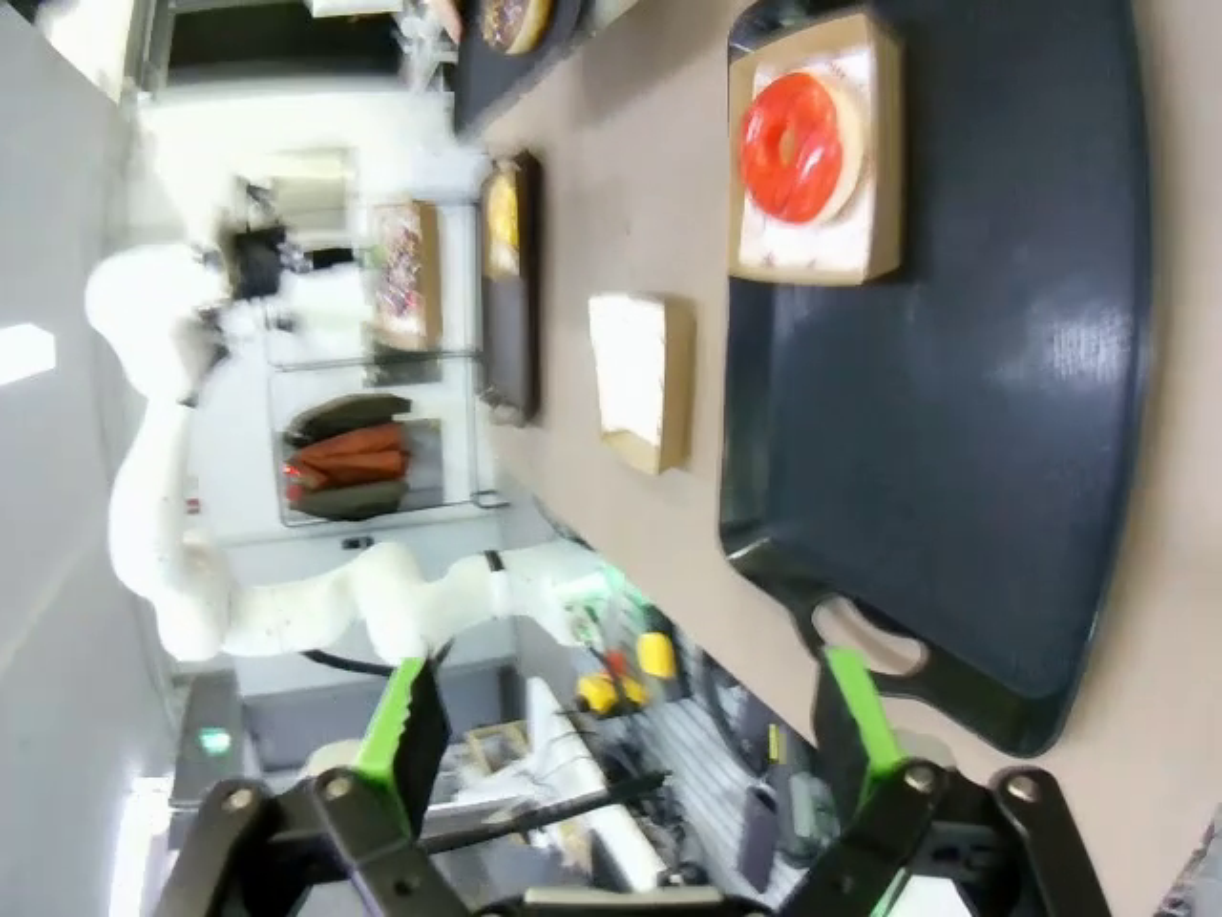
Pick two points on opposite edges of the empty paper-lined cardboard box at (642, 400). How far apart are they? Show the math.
True size ≈ 15.6 cm
Opposite edges: (642, 295), (642, 472)
Apparent size = 472 - 295 = 177 px
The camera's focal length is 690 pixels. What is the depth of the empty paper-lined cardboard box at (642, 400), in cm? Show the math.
Distance from the camera = focal length · true size / apparent size = 690 · 15.6 / 177 = 60.8 cm
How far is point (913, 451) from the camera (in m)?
0.344
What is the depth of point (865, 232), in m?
0.318
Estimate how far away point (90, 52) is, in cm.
235.1
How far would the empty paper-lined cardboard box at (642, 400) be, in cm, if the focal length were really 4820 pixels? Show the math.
Distance from the camera = focal length · true size / apparent size = 4820 · 15.6 / 177 = 424.8 cm
